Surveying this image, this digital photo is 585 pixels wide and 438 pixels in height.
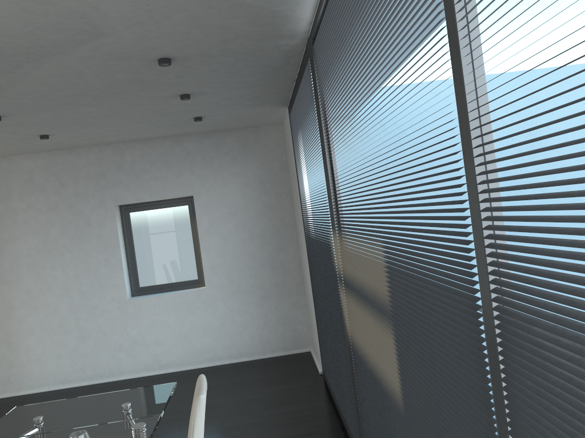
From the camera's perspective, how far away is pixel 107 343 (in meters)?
5.81

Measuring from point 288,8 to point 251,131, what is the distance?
3.35 metres

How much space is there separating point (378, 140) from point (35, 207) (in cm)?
504

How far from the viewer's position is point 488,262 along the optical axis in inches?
41.5

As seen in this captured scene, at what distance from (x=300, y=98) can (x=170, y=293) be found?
3.07 meters

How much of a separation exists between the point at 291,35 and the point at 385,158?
1516 millimetres

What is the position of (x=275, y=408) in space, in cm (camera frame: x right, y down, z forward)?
(-15, 163, 436)

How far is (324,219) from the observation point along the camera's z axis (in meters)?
3.53

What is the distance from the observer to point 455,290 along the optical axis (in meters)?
1.26

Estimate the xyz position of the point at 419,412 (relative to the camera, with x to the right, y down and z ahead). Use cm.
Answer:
(43, 66, 172)

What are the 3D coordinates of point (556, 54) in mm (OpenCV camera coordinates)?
(386, -241, 741)

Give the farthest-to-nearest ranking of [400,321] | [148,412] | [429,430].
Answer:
[148,412]
[400,321]
[429,430]

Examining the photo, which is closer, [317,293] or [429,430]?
[429,430]

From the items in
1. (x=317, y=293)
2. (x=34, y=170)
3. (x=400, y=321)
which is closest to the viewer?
(x=400, y=321)

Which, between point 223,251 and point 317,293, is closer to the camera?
point 317,293

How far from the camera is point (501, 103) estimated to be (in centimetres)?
91

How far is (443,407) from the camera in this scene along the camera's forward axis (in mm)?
1462

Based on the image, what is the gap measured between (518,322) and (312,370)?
4488mm

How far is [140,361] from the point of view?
5.84m

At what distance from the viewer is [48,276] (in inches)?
227

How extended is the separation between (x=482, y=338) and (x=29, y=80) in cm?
316

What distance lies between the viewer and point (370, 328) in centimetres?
235

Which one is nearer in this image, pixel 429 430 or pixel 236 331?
pixel 429 430
